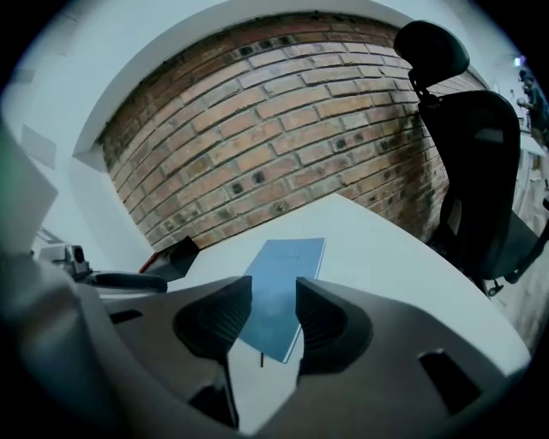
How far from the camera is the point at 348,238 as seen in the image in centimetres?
22.7

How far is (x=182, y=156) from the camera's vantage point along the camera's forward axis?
347 mm

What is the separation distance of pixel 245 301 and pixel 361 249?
0.198 meters

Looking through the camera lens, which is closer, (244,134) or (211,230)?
(244,134)

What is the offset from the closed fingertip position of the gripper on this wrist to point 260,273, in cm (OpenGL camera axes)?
(-2.0, -6.1, -14.0)

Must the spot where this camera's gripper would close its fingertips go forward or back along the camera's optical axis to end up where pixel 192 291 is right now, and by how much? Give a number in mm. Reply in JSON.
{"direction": "back", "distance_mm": 44}

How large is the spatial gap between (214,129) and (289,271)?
42.8cm

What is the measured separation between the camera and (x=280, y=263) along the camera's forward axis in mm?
246

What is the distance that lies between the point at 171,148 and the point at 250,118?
27.6 cm

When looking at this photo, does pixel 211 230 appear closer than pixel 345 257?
No

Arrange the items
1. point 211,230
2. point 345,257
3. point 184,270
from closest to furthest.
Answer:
point 345,257 < point 184,270 < point 211,230

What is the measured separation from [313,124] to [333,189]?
22.1 centimetres

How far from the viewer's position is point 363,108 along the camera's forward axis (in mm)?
316

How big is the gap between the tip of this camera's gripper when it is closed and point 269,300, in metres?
0.114

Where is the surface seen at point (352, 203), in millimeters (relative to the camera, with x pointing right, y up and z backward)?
(216, 34, -320)

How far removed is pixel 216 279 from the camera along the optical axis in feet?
0.940

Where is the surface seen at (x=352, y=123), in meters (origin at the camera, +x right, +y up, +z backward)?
(0.262, 0.311, -0.338)

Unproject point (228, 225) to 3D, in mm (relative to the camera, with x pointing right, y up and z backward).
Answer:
(-161, -35, -448)

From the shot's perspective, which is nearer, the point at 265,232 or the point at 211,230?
the point at 265,232

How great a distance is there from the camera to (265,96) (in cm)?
30.2

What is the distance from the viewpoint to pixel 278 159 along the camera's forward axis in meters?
0.376

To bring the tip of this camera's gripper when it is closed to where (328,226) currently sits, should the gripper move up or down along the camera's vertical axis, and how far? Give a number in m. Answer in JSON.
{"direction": "up", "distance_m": 0.028}

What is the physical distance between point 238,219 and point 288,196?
18.7 centimetres

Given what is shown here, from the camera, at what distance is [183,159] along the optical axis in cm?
35.0

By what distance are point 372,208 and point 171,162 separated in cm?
77.9

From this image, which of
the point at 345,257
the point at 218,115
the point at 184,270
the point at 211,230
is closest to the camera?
the point at 345,257

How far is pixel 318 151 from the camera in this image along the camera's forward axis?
37.3 cm
